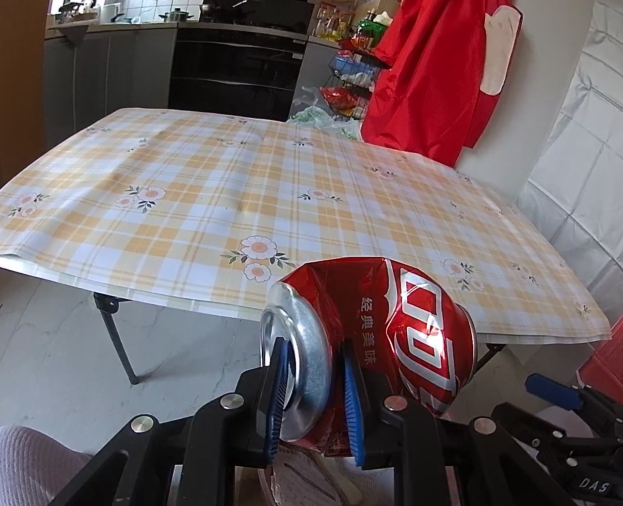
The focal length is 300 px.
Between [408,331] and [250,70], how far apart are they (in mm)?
2127

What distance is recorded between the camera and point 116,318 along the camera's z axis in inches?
27.69

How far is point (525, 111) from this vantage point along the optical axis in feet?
2.18

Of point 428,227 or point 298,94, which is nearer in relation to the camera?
point 428,227

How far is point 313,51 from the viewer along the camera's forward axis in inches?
65.68

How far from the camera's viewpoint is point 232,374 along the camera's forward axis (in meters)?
0.69

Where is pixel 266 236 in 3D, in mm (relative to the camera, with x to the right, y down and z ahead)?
(-51, -19, 336)

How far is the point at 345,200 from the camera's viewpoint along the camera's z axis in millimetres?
451

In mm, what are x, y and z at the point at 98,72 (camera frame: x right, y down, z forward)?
(-1241, -1082, 1167)

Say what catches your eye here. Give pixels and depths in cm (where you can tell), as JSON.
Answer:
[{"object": "red garment", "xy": [435, 68], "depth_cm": 60.7}, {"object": "black oven", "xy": [236, 68], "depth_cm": 172.9}, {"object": "marble floor", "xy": [23, 334]}, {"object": "crushed red can", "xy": [373, 334], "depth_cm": 12.9}]

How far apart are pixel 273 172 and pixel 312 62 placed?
5.582ft

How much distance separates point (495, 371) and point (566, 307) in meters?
0.59

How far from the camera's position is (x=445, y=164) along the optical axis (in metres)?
0.78

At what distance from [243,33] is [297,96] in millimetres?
602

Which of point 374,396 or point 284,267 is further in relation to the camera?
point 284,267

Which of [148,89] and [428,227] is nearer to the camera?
[428,227]

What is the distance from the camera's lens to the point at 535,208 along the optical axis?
812 mm

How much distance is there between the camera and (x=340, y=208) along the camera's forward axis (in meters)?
0.43
